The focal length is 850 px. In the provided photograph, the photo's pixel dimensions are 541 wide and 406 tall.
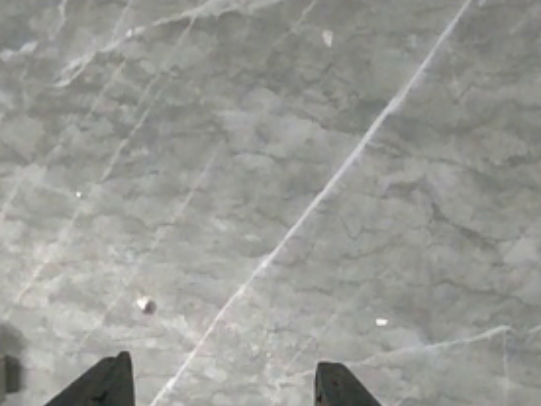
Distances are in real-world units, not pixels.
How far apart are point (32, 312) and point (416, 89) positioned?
19.1cm

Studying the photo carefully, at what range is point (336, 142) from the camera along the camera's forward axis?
32.0cm

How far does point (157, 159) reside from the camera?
0.34m

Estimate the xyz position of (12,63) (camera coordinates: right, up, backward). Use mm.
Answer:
(-107, 57, -355)

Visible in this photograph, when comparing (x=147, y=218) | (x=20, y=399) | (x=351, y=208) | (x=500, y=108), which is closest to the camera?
(x=500, y=108)

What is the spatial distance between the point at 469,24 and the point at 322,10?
53 mm

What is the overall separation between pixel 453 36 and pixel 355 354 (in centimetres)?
12.4

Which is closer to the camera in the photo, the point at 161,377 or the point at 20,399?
the point at 161,377

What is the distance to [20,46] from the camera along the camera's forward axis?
0.35m

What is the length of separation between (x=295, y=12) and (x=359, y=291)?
107mm

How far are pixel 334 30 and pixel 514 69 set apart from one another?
0.214 ft

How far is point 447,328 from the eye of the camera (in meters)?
0.32

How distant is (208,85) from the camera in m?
0.33

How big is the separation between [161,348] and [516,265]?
14.8 centimetres

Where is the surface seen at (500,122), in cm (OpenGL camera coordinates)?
(8.0, 2.8, -30.2)

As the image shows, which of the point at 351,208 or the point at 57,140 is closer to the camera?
the point at 351,208

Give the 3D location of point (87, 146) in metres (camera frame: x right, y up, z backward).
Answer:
(-0.075, 0.023, -0.351)

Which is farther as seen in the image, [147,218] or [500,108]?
[147,218]

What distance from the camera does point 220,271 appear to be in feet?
1.12

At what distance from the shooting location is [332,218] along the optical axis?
32.5 centimetres

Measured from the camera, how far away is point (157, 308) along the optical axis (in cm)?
35.3

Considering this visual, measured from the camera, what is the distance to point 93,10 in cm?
34.1

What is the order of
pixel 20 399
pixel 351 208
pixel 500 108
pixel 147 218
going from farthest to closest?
1. pixel 20 399
2. pixel 147 218
3. pixel 351 208
4. pixel 500 108
